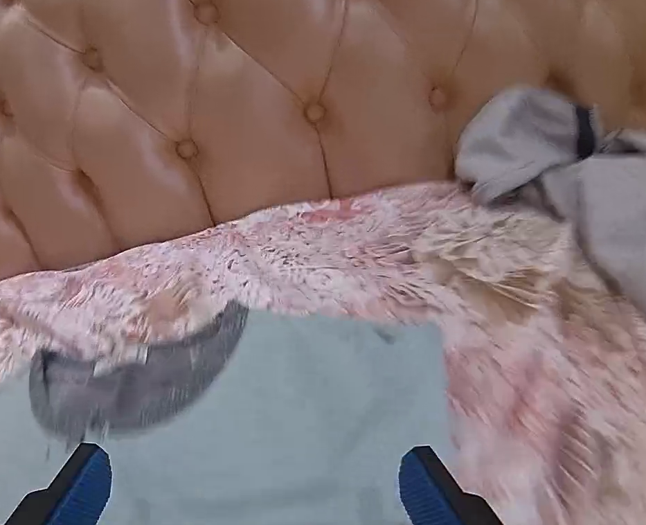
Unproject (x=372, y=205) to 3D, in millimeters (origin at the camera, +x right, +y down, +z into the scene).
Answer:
(42, -49, 361)

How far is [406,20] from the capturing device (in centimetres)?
35.7

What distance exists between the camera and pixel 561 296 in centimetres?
22.7

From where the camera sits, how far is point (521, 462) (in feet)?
0.483

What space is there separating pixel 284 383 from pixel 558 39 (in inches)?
17.01

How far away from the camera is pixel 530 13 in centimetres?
34.1

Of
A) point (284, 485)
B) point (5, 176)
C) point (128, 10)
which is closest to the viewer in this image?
point (284, 485)

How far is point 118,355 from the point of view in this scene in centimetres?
23.8

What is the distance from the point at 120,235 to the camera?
0.466 metres

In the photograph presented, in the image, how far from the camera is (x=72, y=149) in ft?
1.323

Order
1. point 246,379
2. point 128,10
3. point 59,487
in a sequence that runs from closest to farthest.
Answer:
point 59,487 → point 246,379 → point 128,10

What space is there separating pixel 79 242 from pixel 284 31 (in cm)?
34.3

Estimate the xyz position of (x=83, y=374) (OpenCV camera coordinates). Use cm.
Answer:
(-14.9, 6.7, 22.9)

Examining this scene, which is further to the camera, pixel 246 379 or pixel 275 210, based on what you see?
pixel 275 210

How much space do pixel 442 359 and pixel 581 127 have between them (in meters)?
0.341

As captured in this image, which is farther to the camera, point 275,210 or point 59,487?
point 275,210

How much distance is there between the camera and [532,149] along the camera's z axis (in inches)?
13.77

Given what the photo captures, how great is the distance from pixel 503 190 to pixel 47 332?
0.386m

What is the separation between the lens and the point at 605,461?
0.141m

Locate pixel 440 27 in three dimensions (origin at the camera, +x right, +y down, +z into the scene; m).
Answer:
(0.121, -0.230, 0.359)

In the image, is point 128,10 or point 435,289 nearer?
point 435,289

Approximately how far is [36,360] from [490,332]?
0.296m

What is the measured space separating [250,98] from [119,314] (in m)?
0.243
